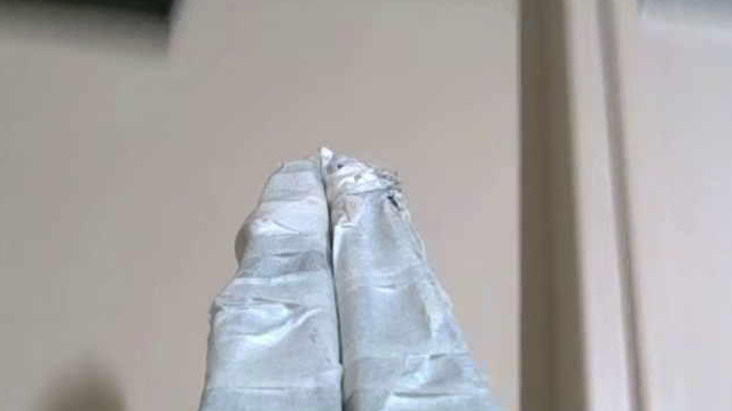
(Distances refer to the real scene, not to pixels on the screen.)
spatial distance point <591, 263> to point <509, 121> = 3.6 in.
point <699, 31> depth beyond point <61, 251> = 3.3 in.
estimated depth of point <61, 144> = 11.9 in.
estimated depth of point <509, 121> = 13.3 in.
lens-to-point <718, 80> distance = 13.9 in.
